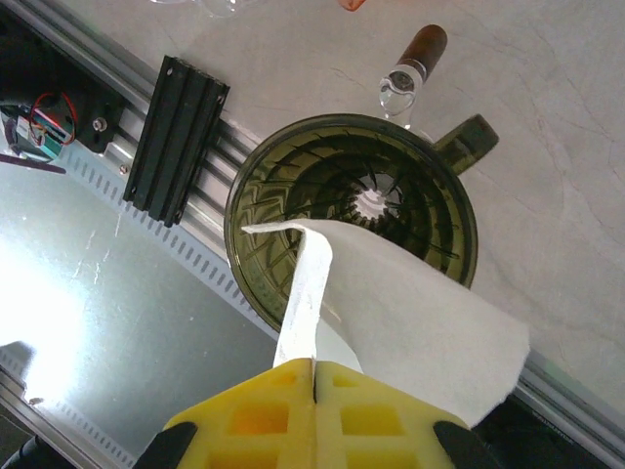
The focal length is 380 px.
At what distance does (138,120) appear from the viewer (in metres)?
0.387

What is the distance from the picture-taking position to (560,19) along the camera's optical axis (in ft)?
0.852

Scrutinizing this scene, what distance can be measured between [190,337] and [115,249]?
5.35 inches

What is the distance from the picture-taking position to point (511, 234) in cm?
31.1

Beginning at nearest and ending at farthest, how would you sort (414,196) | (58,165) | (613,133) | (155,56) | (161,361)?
(414,196) < (613,133) < (155,56) < (58,165) < (161,361)

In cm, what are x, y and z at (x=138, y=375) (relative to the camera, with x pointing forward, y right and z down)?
(50.3, -22.4, 18.4)

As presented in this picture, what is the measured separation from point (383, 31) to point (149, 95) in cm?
22.8

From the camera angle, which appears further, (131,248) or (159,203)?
(131,248)

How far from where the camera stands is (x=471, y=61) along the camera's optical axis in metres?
0.283

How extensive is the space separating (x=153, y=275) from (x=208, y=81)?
229 mm

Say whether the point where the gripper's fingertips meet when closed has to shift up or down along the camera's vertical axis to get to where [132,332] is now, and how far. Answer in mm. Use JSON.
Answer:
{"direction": "down", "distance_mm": 87}

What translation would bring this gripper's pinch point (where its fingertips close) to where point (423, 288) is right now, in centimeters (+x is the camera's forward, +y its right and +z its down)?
(5.0, 4.2, -1.5)

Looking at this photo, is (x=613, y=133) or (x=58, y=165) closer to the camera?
(x=613, y=133)

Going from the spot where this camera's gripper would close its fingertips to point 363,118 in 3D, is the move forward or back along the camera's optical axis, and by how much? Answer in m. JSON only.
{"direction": "forward", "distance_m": 0.048}

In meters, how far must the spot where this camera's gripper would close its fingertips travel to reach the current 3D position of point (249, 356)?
0.366

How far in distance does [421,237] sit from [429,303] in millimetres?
51

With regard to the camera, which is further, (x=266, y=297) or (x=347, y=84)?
(x=347, y=84)

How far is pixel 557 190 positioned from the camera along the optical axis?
291 millimetres

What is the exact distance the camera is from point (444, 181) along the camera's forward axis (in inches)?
5.51

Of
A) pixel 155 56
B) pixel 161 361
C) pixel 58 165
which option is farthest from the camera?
pixel 161 361

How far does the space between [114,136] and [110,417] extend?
1.327ft

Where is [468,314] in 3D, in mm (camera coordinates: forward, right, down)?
(141, 59, 29)

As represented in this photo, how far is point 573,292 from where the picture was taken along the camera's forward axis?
30.9 centimetres

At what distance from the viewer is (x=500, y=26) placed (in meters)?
0.271

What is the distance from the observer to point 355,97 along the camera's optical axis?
316mm

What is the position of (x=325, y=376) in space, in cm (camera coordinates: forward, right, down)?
(8.0, 0.4, 2.9)

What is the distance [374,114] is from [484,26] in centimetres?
9.8
